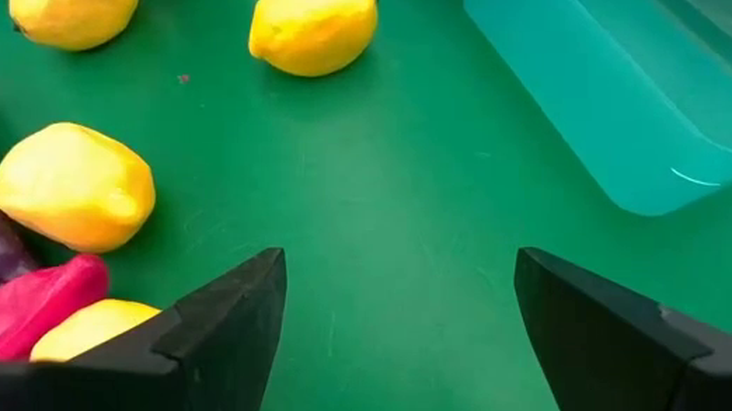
- depth at the point at column 606, row 394: 0.076 m
- depth at the point at column 382, row 68: 0.271 m
- closer: the point at column 488, row 253 or the point at column 264, row 68: The point at column 488, row 253
- the point at column 655, row 326 distance to camera: 0.068 m
- nearest to cam (the point at column 370, row 347|the point at column 306, row 125): The point at column 370, row 347
- est. distance the point at column 370, row 347 to the point at column 606, row 394: 0.133 m
- line length the point at column 382, row 68 to the point at column 488, row 253: 0.127 m
